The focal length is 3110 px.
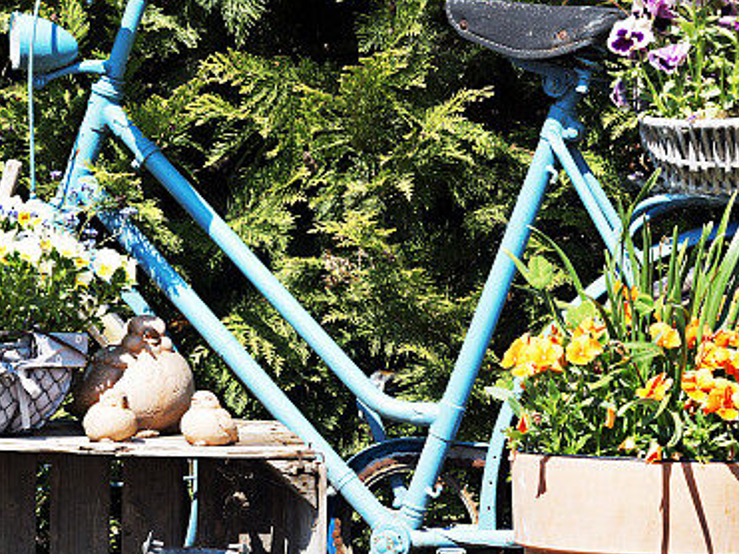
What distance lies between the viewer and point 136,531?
6916mm

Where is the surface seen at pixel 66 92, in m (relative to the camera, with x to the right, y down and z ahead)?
(-0.74, -0.45, 7.57)

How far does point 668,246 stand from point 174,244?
1566 mm

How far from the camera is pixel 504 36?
6380 millimetres

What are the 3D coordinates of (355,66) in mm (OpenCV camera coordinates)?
(-31, -470, 6958)

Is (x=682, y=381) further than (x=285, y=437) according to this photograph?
No

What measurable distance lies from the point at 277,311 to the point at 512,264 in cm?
95

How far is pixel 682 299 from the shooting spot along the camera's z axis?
21.3ft

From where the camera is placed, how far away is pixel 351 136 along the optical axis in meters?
7.09

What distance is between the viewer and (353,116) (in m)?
7.03

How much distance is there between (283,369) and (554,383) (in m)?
1.74

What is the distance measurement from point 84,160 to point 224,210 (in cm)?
103

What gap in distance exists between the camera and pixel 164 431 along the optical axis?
661 cm

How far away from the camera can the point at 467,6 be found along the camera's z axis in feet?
21.2

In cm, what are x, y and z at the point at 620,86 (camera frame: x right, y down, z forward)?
(51, -39, 635)

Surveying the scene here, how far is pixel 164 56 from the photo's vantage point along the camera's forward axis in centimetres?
759

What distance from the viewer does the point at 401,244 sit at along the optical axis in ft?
23.9

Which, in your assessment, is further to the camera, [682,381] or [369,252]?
[369,252]

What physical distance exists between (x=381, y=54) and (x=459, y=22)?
509 mm

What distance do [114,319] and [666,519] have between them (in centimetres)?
204
